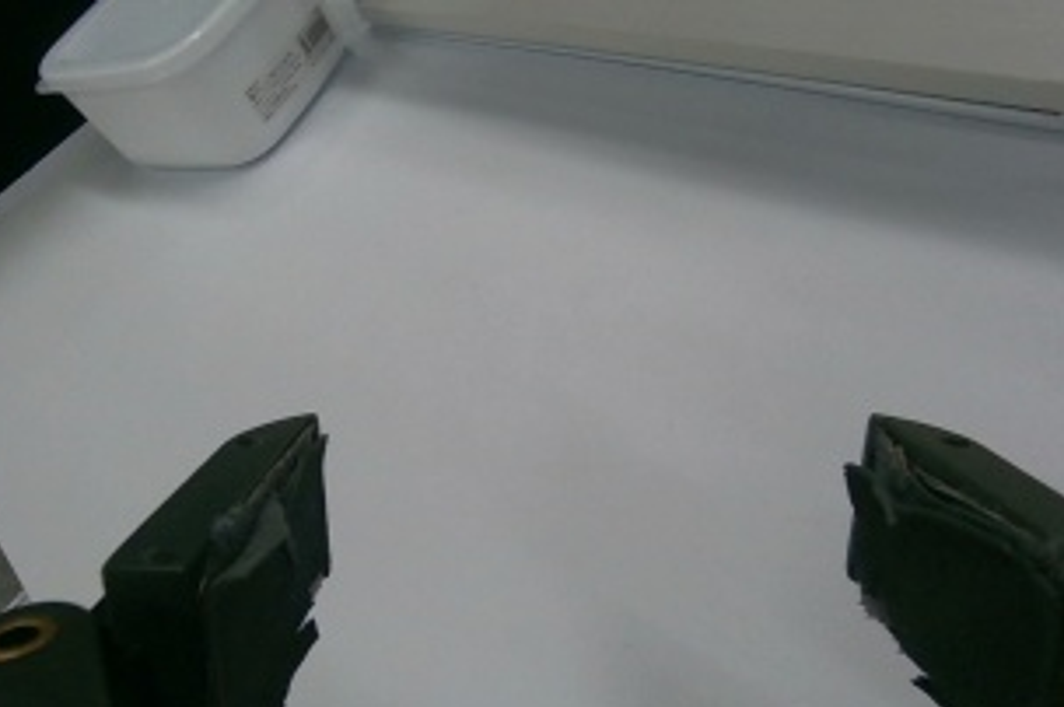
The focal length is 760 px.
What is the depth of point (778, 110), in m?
0.259
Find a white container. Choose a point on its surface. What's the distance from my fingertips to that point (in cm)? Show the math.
Where the fingertips would meet: pixel (584, 463), depth ≈ 11.2 cm
White container: pixel (197, 71), depth ≈ 33.2 cm
Forward = object depth - fingertip depth = 33.2 - 11.2 = 22.0 cm
Right of the fingertips ≈ -15.2 cm
Down from the fingertips ≈ -15.9 cm
Total distance = √(forward² + right² + down²) = √(22.0² + (-15.2)² + (-15.9)²) = 31.1 cm
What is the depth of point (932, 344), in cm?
19.4
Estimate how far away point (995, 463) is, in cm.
8.2
